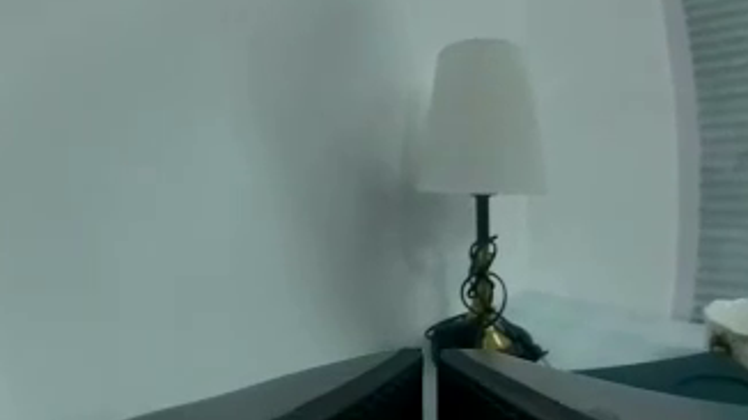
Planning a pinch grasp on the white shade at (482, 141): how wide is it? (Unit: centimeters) ~11.8cm
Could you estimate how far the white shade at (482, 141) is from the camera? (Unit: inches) ~13.8in
